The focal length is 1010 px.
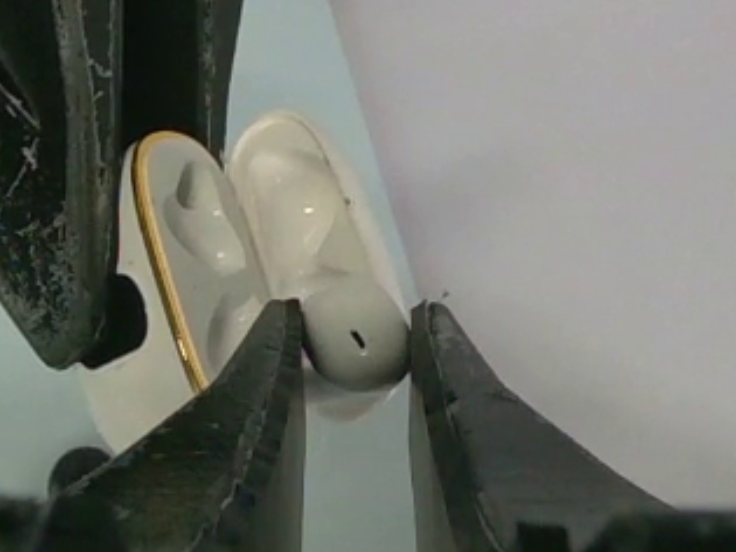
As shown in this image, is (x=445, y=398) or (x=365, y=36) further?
(x=365, y=36)

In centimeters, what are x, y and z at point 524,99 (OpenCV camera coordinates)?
(11.8, -13.4, 75.3)

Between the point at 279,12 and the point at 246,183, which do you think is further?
the point at 279,12

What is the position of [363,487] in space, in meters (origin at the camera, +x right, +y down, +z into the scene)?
(-0.003, 0.142, 0.691)

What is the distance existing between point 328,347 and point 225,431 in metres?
0.047

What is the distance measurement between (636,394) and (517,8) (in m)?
0.297

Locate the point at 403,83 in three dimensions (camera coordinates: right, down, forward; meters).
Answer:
(0.029, -0.160, 0.822)

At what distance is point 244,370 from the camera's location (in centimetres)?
11.3

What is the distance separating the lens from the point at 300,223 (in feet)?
0.534

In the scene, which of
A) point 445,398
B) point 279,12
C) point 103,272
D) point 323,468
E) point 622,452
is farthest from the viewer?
point 279,12

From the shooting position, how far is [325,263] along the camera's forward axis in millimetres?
162

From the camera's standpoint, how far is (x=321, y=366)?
142 mm

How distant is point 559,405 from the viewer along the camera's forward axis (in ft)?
2.417

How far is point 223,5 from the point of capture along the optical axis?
17.5 centimetres

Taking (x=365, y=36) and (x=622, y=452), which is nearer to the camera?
(x=622, y=452)

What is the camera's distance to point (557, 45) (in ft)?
2.406

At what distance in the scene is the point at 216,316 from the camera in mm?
158

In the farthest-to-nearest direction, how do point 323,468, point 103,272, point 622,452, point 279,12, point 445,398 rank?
point 279,12
point 622,452
point 323,468
point 103,272
point 445,398

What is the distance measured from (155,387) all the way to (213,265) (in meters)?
0.021

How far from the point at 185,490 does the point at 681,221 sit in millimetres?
649

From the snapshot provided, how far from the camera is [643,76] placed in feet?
2.279

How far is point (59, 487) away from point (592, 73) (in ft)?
1.489

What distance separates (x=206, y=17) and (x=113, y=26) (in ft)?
0.084
